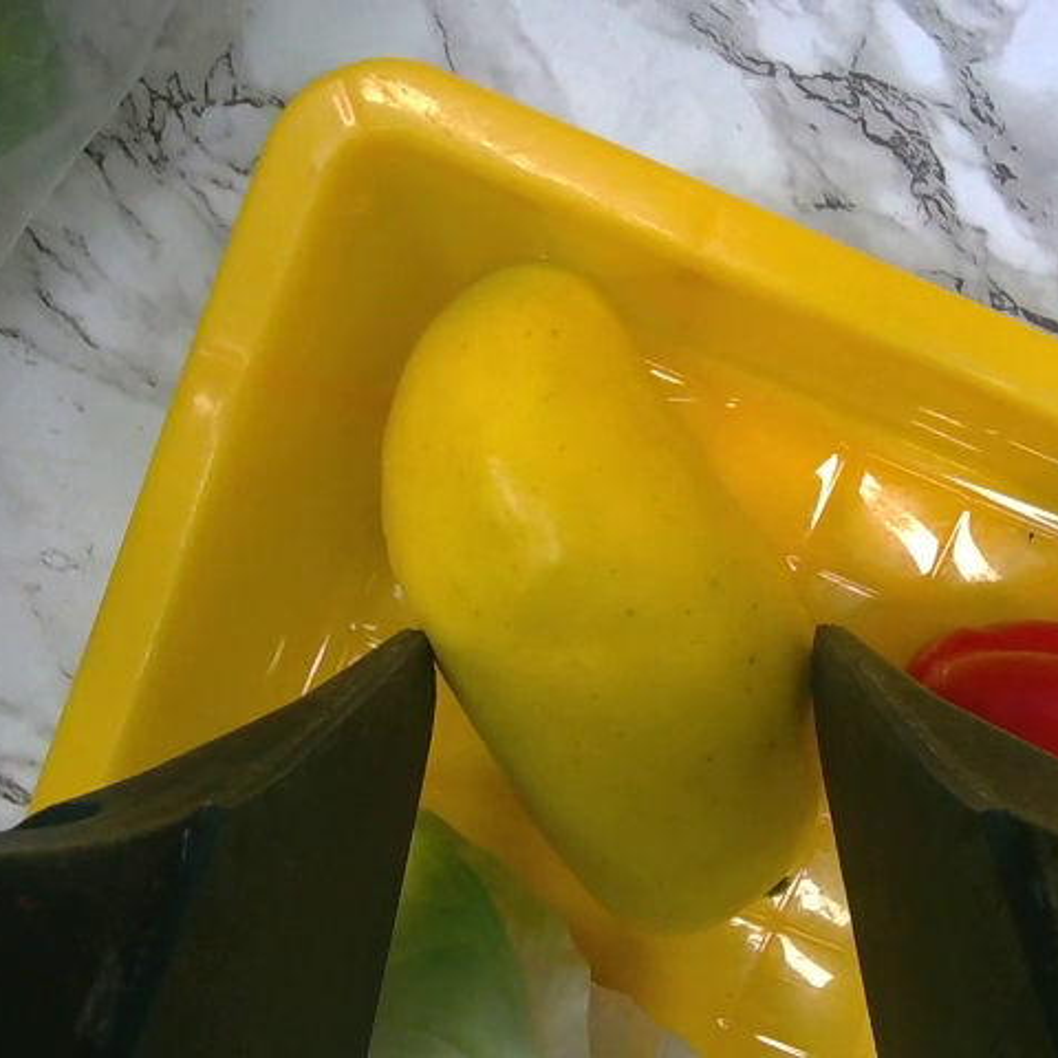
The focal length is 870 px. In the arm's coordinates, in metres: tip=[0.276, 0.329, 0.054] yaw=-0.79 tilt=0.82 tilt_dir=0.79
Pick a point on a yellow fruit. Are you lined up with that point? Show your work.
Yellow fruit: pixel (618, 629)
Spot straight below the gripper: (625, 648)
Gap right in the picture ≈ 0.001 m
Gap up in the picture ≈ 0.008 m
Picture right, in the arm's axes = (cos(yaw), sin(yaw)) = (cos(-0.79), sin(-0.79)) = (0.704, -0.710)
Picture up, in the arm's axes = (-sin(yaw), cos(yaw)) = (0.710, 0.704)
Move = gap right × picture right + gap up × picture up = 0.001 × (0.704, -0.710) + 0.008 × (0.710, 0.704) = (0.006, 0.005) m
Target = tip + move = (0.276, 0.329) + (0.006, 0.005) = (0.282, 0.334) m
Distance to move = √(0.006² + 0.005²) = 0.008 m
Lined up (within 0.02 m)? 0.008 < 0.02, so yes
